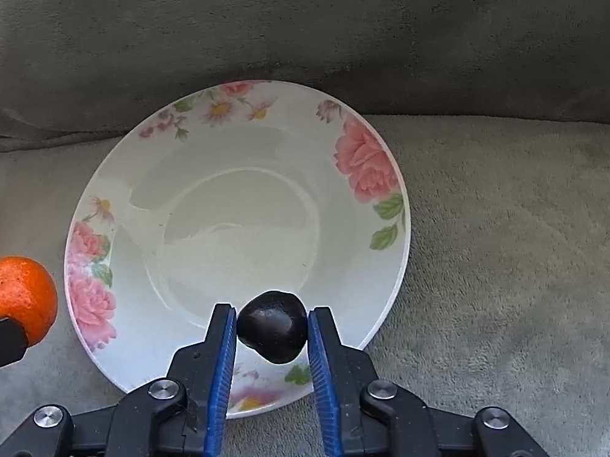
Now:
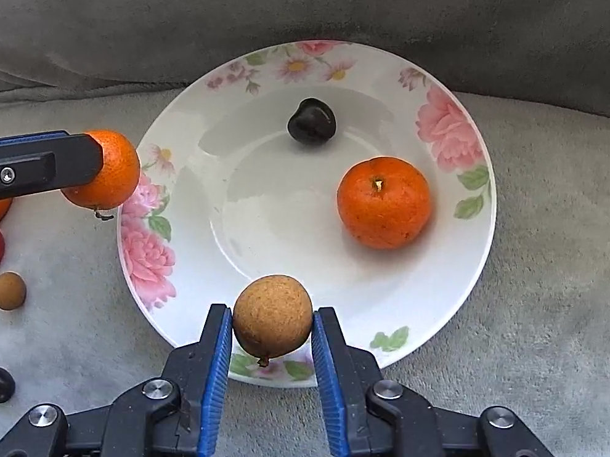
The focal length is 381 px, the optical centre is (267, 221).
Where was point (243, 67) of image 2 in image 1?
[172, 115]
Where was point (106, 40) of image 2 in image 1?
[50, 96]
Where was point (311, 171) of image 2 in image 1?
[241, 208]
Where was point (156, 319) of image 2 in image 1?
[99, 359]
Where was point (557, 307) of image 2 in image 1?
[493, 327]
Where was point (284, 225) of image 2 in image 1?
[214, 266]
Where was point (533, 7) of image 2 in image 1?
[449, 21]
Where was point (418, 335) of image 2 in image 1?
hidden
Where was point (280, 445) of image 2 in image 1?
out of view
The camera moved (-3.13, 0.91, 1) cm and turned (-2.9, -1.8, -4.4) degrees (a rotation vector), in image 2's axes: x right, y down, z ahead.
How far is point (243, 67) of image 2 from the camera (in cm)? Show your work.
Match in image 1: (172, 115)
Lens distortion: too large to triangulate
Depth ≈ 20.6 cm
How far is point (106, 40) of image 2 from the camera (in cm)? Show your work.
Match in image 1: (50, 96)
Lens distortion: too large to triangulate
Depth ≈ 21.5 cm
